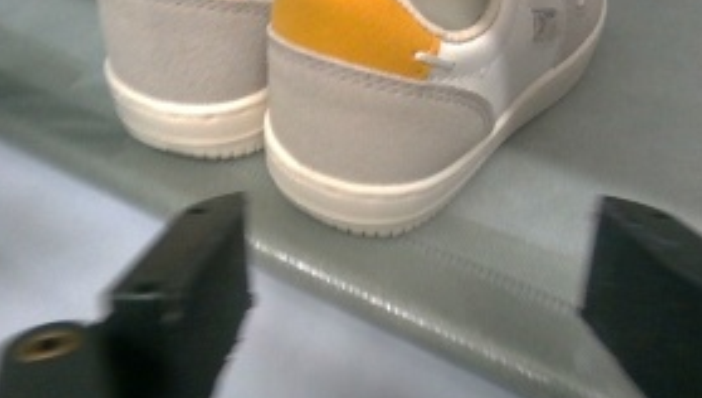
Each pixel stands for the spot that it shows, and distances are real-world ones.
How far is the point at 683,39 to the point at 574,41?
0.073 m
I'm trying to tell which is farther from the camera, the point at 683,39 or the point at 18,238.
the point at 683,39
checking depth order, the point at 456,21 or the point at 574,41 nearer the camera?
the point at 456,21
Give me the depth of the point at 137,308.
0.066 m
